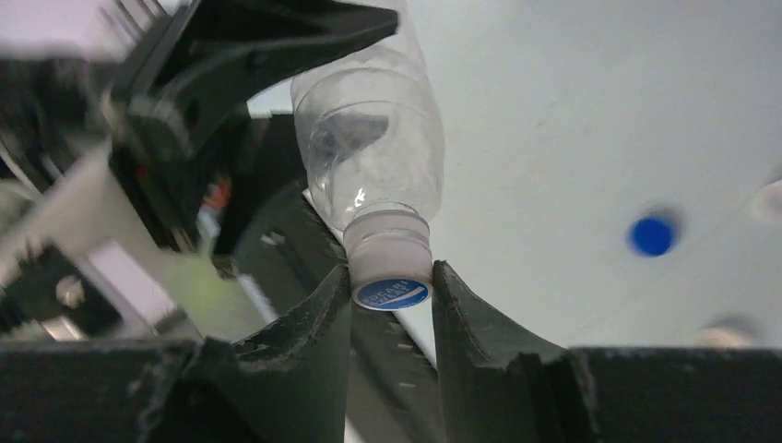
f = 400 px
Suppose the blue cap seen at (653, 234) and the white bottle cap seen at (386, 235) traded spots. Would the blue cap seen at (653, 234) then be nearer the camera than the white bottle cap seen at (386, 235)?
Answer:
yes
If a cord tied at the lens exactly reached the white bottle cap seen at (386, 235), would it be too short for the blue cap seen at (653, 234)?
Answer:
yes
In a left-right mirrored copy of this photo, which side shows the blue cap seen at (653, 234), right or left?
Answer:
left
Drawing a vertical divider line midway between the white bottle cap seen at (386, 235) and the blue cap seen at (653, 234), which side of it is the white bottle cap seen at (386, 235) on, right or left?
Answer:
left
